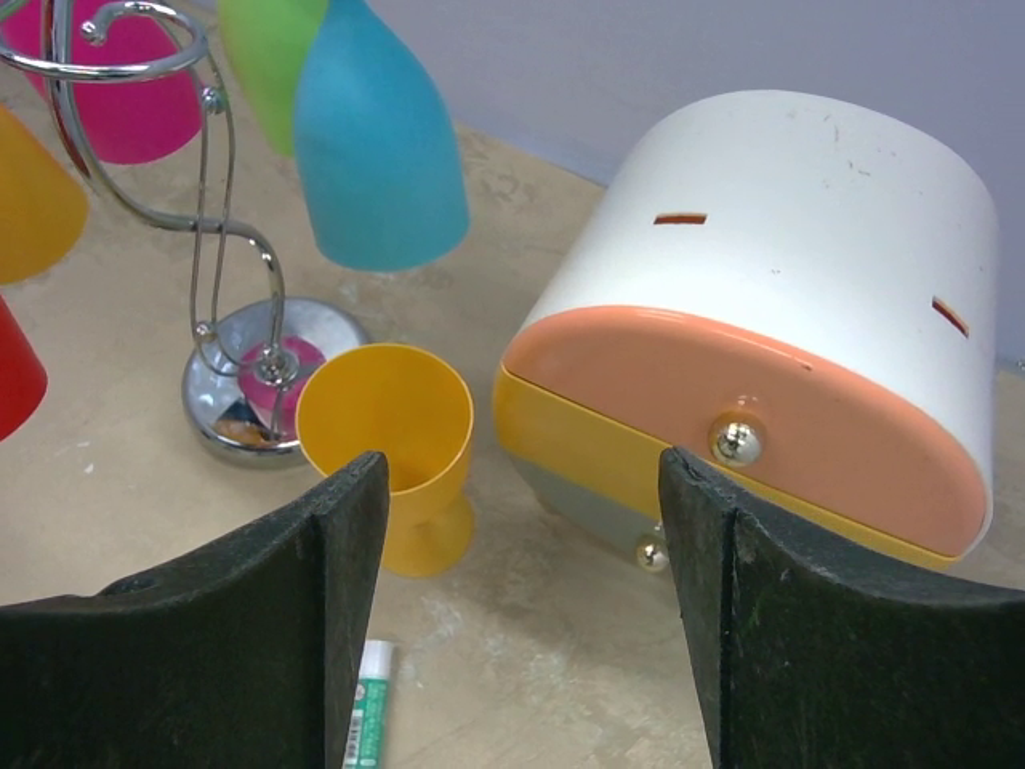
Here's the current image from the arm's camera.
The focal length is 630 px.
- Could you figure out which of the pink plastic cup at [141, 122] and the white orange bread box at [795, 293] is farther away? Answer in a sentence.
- The pink plastic cup is further.
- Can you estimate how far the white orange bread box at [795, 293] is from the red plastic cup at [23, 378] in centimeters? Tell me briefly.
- Around 30.7 cm.
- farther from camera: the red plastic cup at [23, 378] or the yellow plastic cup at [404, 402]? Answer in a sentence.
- The farther one is the yellow plastic cup.
